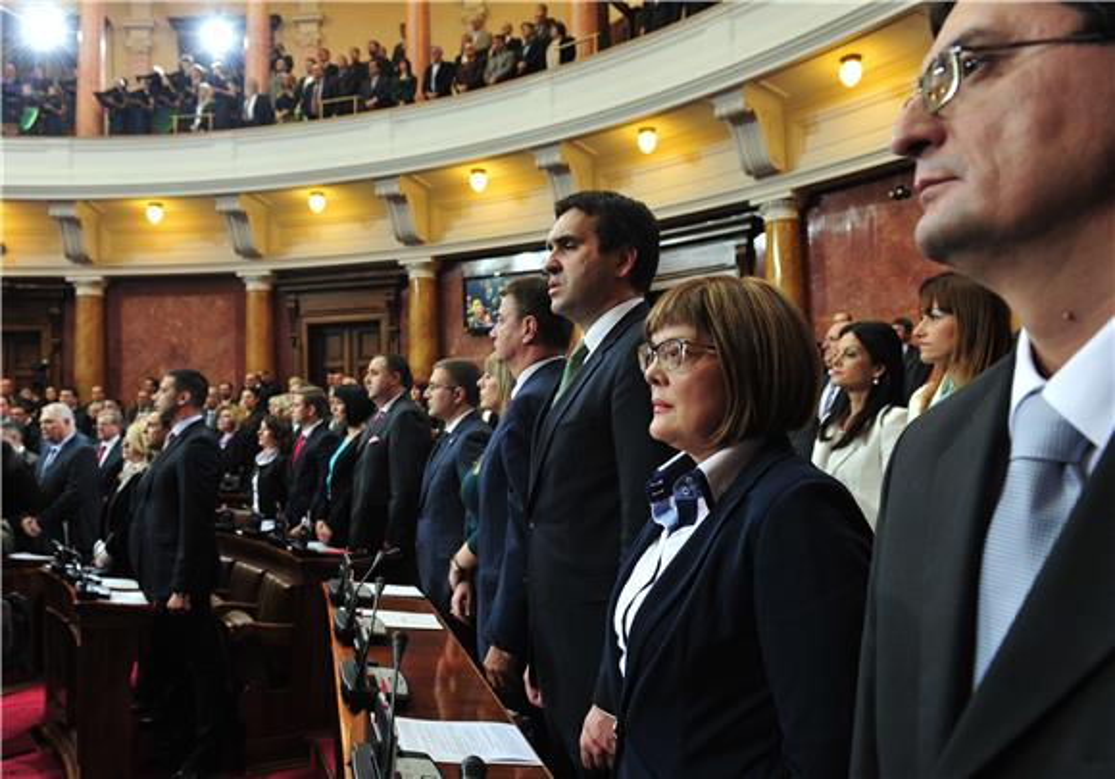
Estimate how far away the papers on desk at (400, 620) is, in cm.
339.3
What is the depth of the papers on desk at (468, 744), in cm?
207.6
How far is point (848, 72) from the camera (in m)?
8.000
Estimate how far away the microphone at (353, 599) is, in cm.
308.8
